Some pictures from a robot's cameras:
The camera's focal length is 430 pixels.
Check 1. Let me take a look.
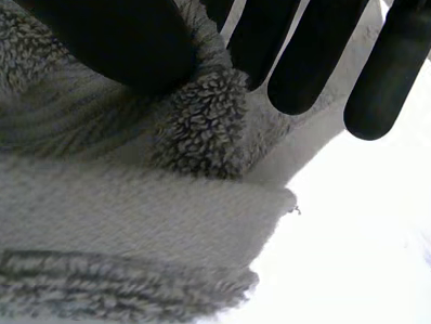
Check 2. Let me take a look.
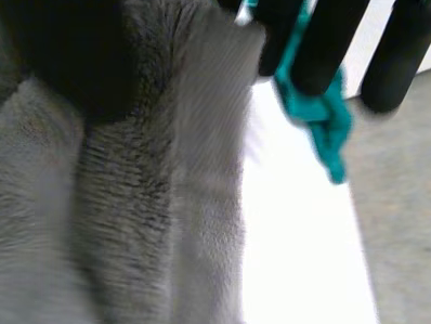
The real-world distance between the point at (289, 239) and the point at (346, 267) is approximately 21cm.
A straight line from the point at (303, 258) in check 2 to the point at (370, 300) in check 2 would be 31cm long.
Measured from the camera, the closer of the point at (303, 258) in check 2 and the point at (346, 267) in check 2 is the point at (303, 258) in check 2.
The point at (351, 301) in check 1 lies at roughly 19cm from the camera.
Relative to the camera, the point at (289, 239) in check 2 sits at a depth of 39cm.
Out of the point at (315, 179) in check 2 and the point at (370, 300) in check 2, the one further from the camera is the point at (370, 300) in check 2.
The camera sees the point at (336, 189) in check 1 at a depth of 23cm.
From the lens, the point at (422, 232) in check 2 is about 68cm away.
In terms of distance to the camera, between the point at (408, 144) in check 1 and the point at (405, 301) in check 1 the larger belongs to the point at (408, 144) in check 1.
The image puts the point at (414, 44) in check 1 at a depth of 11cm.
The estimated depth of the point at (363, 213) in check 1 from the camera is 24cm.
